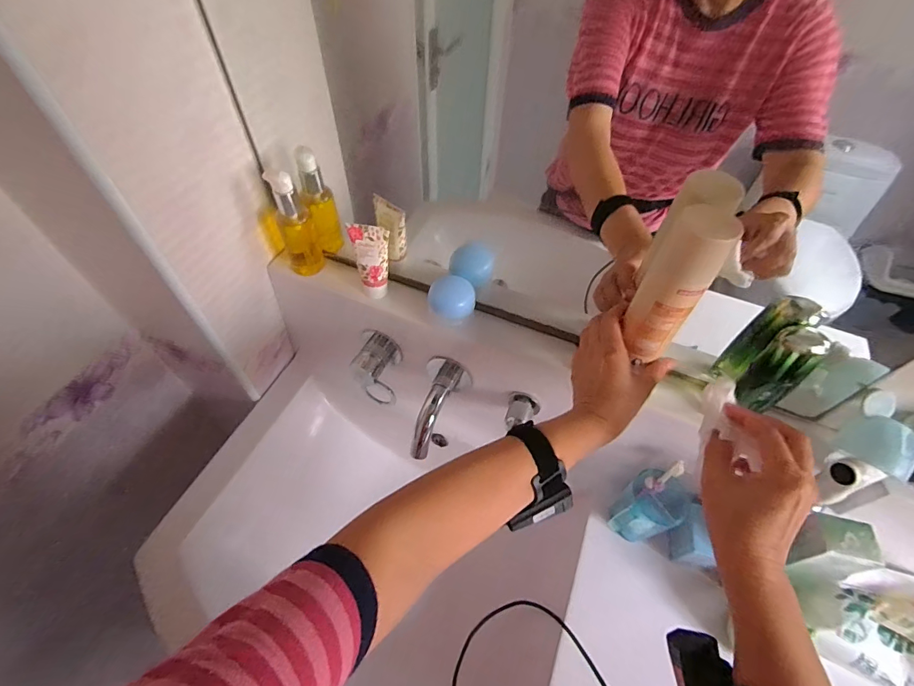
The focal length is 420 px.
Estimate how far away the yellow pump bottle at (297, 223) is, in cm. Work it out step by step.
Edge pixels: (276, 171), (312, 275)
Real span ≈ 14.2 cm
Apparent span = √((312 − 276)² + (275 − 171)²) = 110 px
Depth = focal length × real span ÷ apparent span = 420 × 14.2 ÷ 110 = 54.2 cm
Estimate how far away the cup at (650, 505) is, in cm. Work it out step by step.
Edge pixels: (678, 474), (624, 539)
Real span ≈ 11.2 cm
Apparent span = √((678 − 624)² + (539 − 474)²) = 85 px
Depth = focal length × real span ÷ apparent span = 420 × 11.2 ÷ 85 = 55.3 cm
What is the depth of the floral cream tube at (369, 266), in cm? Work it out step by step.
Edge pixels: (370, 225), (370, 297)
Real span ≈ 9.0 cm
Apparent span = 297 − 225 = 72 px
Depth = focal length × real span ÷ apparent span = 420 × 9.0 ÷ 72 = 52.5 cm
